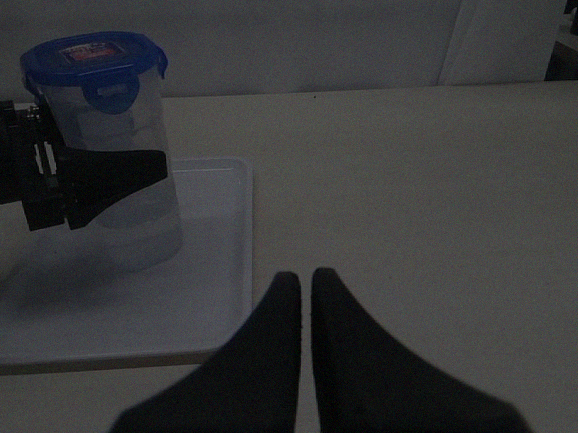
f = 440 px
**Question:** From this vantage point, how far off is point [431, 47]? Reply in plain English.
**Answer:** Seen from the camera, point [431, 47] lies at a depth of 67.1 centimeters.

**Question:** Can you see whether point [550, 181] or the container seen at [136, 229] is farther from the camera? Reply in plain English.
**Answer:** Of point [550, 181] and the container seen at [136, 229], the more remote from the camera is point [550, 181].

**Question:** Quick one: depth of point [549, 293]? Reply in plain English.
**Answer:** Point [549, 293] is at a depth of 35.8 centimeters.

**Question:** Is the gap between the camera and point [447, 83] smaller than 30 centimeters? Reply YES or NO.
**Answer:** NO

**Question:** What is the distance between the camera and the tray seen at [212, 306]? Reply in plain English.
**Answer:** Looking through the camera, the tray seen at [212, 306] is about 34.8 centimeters away.

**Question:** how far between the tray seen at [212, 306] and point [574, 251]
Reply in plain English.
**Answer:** The tray seen at [212, 306] and point [574, 251] are 31.8 centimeters apart.

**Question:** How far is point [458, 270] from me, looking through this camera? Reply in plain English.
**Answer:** From the lens, point [458, 270] is about 37.9 centimeters away.

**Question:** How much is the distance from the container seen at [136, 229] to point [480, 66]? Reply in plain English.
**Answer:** A string stretched from the container seen at [136, 229] to point [480, 66] would measure 57.5 centimeters.

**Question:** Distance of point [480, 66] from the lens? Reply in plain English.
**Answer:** The picture puts point [480, 66] at a depth of 68.8 centimeters.

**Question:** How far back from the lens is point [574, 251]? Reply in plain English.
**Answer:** Relative to the camera, point [574, 251] sits at a depth of 39.8 centimeters.

